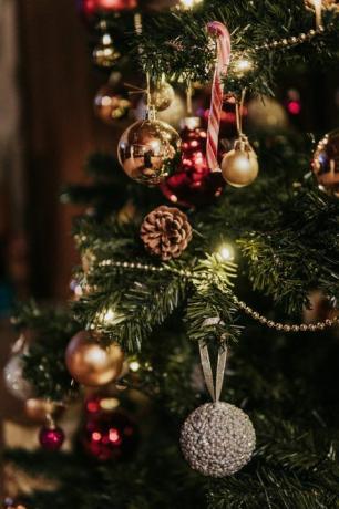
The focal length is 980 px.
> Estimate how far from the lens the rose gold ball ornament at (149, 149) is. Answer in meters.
0.90 meters
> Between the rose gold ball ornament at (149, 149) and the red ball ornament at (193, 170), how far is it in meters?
0.09 meters
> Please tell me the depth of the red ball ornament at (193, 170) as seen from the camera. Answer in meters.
0.98 meters
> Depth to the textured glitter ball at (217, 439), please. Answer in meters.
0.87 meters
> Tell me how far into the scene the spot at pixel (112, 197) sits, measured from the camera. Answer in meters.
1.31 meters
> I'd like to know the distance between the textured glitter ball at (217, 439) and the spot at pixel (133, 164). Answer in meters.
0.26 meters
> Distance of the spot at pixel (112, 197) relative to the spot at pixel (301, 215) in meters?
0.41 meters
